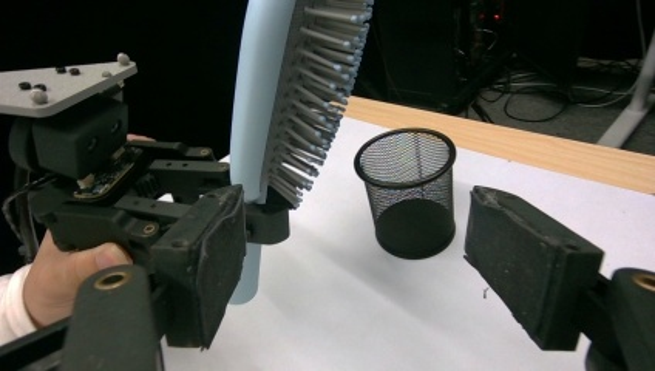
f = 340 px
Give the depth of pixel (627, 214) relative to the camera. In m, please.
0.305m
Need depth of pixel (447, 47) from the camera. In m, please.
1.536m
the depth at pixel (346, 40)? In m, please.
0.125m
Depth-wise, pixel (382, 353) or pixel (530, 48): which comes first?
Pixel (382, 353)
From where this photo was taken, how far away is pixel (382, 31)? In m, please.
1.583m
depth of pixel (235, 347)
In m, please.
0.306m
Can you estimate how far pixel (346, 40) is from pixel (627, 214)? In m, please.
0.332m
